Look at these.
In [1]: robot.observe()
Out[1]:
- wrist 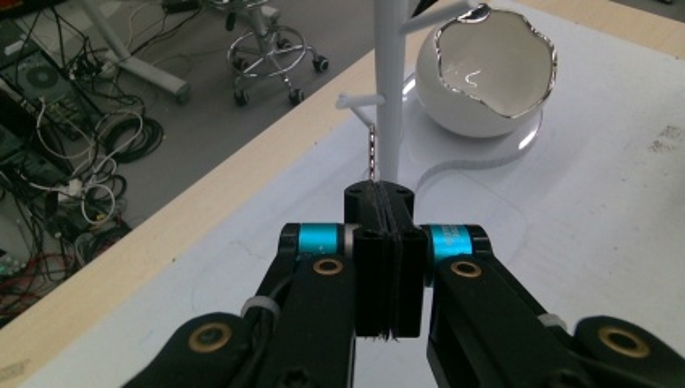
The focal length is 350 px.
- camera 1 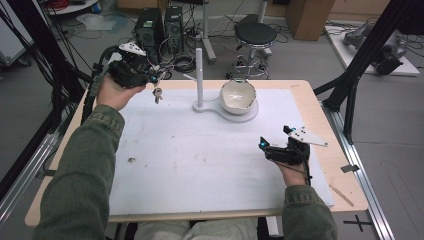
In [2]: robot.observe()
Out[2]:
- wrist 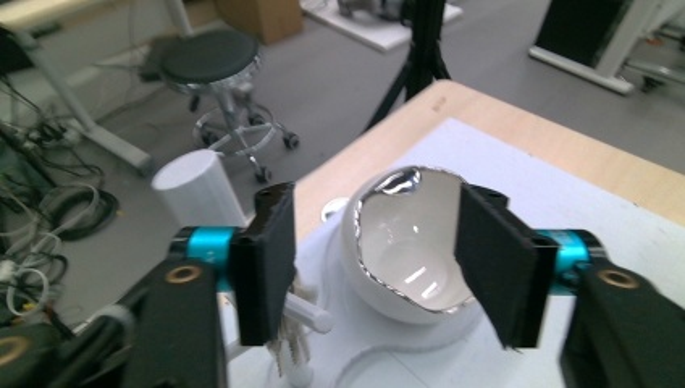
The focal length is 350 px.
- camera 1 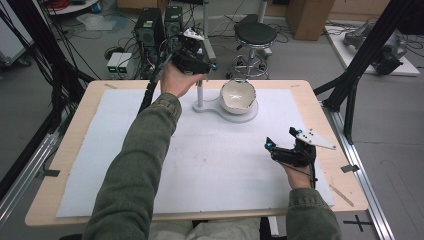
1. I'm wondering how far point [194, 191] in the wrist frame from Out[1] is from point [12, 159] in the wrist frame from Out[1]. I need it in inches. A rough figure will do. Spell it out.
forty-seven inches
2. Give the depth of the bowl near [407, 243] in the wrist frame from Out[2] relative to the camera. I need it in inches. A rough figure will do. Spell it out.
thirteen inches
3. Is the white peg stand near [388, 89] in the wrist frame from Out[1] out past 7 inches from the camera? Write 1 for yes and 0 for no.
1
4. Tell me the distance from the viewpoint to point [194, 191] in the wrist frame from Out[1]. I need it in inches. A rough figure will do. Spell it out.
sixteen inches
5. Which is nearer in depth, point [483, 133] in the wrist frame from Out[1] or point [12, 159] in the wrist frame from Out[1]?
point [483, 133] in the wrist frame from Out[1]
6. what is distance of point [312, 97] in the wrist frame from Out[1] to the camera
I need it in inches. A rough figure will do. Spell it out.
nineteen inches
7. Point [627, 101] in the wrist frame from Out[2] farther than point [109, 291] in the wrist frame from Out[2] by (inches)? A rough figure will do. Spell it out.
twenty-one inches
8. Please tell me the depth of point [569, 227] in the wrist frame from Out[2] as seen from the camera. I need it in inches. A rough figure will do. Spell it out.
fifteen inches
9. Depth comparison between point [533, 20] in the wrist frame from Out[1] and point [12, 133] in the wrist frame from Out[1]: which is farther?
point [12, 133] in the wrist frame from Out[1]
